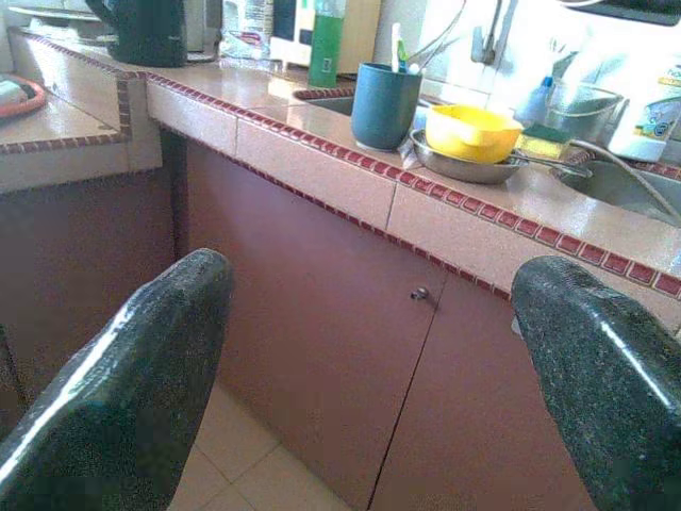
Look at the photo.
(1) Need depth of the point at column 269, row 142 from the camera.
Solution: Looks like 57.9 centimeters.
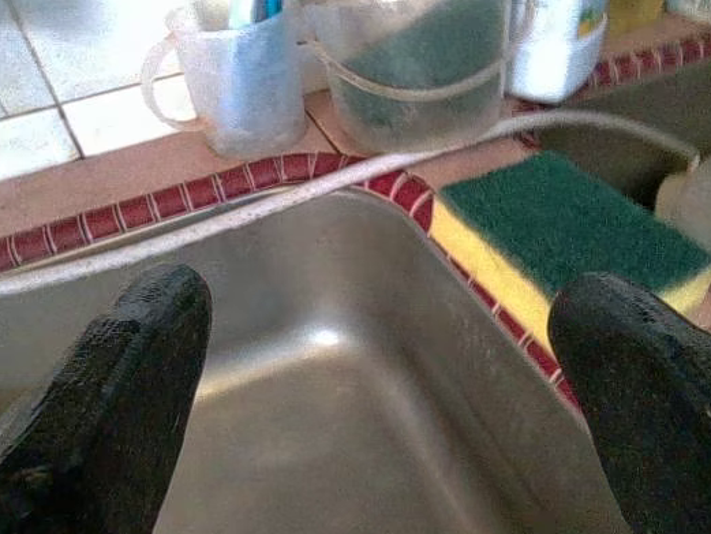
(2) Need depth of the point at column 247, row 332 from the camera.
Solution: Looks like 36.4 centimeters.
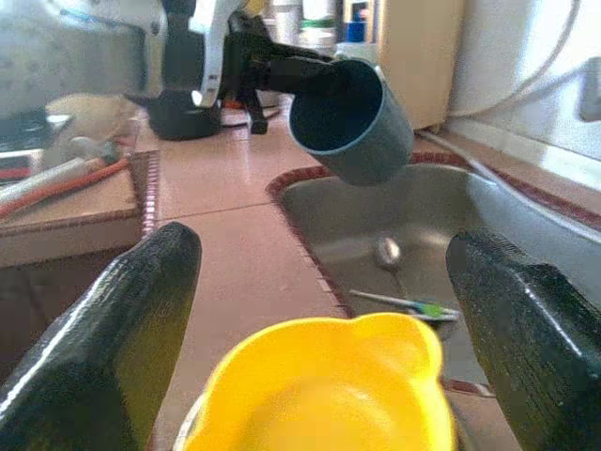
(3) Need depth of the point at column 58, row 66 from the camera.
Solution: Looks like 22.3 centimeters.
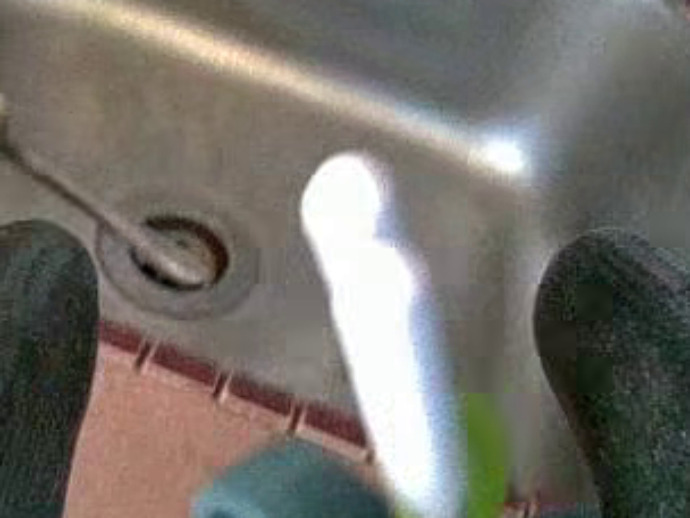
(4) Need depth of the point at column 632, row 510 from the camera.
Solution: Looks like 8.5 centimeters.
